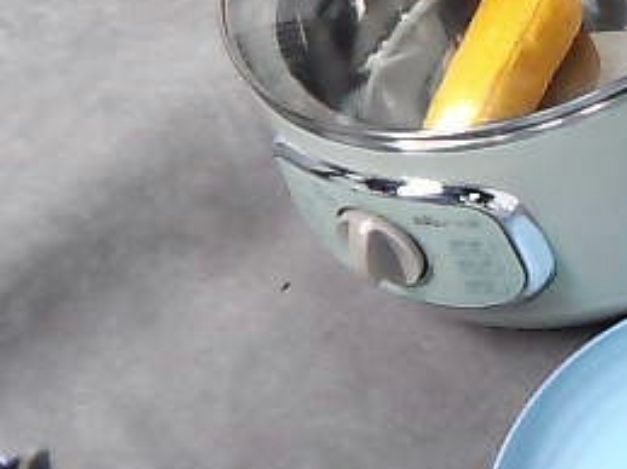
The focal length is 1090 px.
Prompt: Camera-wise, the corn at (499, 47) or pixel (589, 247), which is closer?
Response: pixel (589, 247)

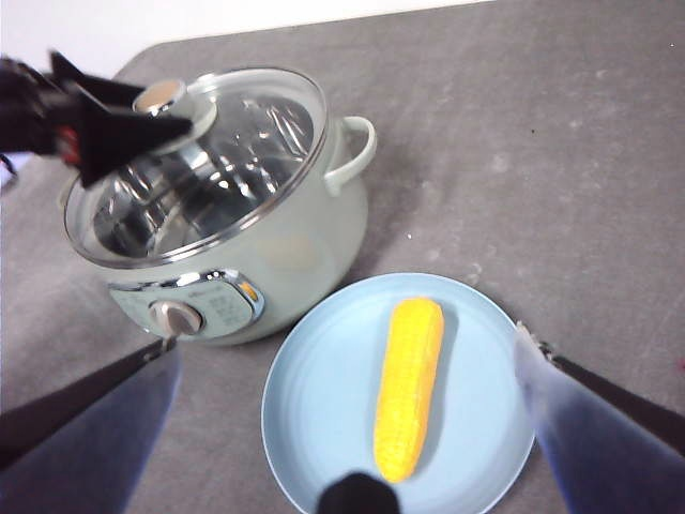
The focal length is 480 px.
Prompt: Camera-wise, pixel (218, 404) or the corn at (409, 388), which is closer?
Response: corn at (409, 388)

